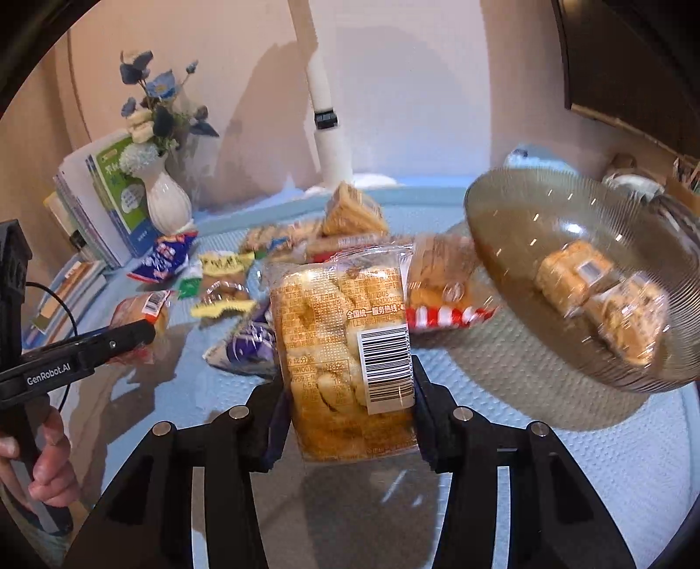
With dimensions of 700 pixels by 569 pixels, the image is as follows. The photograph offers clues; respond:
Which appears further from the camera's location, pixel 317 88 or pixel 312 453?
pixel 317 88

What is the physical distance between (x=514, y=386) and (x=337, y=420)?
124mm

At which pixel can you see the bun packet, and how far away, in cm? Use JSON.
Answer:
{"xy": [139, 306], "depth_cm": 16.9}

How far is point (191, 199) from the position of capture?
54.5 centimetres

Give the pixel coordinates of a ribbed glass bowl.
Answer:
[502, 245]

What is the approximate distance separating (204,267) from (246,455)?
0.781 feet

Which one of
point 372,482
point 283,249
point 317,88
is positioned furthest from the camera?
point 317,88

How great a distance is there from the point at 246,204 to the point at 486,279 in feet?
1.558

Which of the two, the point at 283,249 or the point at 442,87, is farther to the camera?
the point at 442,87

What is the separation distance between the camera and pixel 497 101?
0.982ft

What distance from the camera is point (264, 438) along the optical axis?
6.8cm

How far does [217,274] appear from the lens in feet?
0.811

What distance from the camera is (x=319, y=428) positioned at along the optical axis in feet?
0.306

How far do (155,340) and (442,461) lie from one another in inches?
7.65

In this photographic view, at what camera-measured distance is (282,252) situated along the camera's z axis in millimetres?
252

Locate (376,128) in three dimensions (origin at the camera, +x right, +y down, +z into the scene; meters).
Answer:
(0.049, -0.272, 0.385)

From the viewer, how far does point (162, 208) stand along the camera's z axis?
41.4 cm

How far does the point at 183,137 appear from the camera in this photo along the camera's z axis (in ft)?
1.413

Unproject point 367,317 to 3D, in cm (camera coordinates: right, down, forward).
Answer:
(0.7, 0.9, 9.5)
